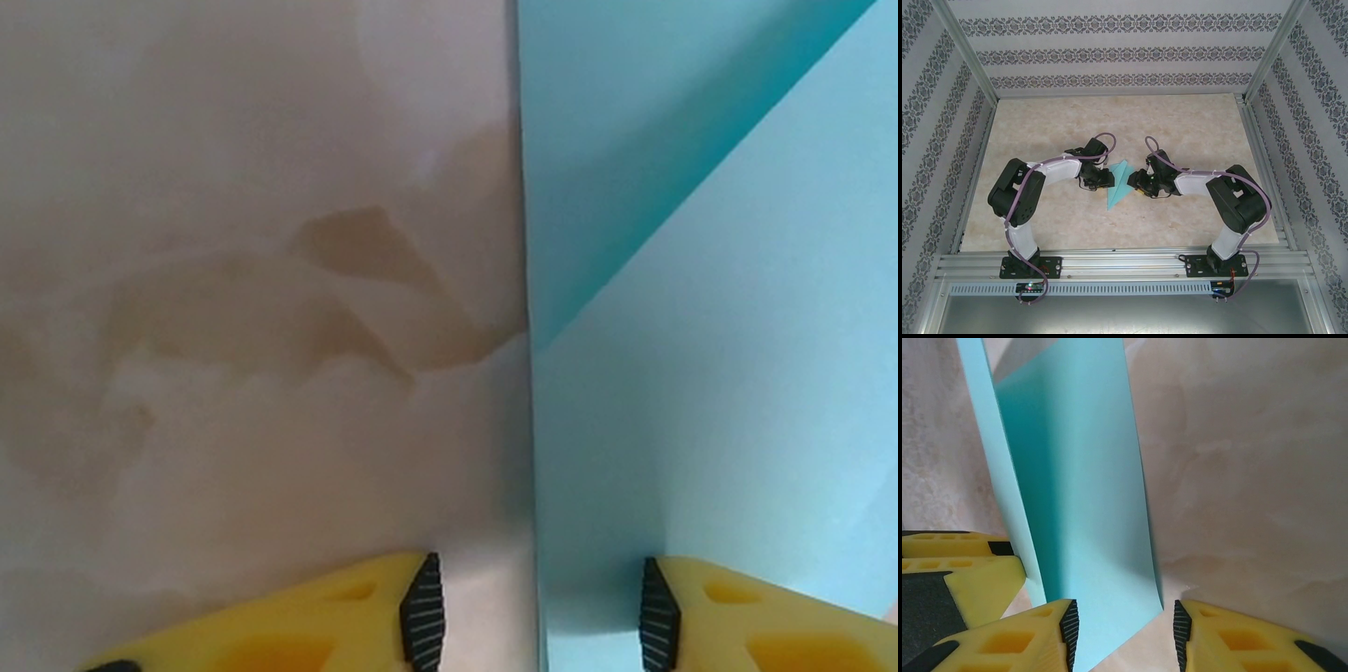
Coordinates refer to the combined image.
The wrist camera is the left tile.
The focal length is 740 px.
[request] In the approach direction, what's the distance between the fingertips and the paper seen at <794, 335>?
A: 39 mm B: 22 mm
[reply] B
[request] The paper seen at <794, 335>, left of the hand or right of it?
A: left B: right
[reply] B
